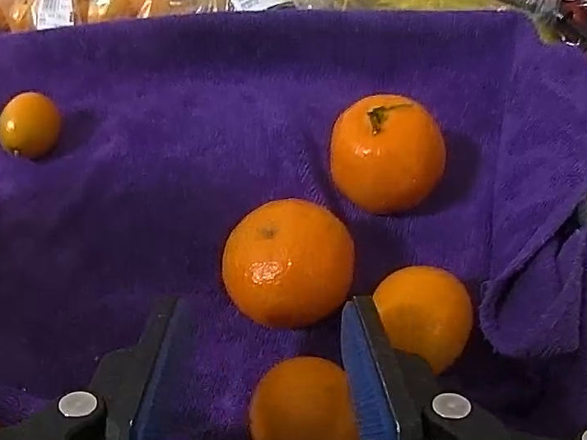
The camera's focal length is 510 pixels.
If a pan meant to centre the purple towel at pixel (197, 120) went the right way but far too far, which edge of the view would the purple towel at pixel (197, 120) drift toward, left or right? Right
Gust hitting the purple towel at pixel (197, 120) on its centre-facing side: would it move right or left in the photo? Left
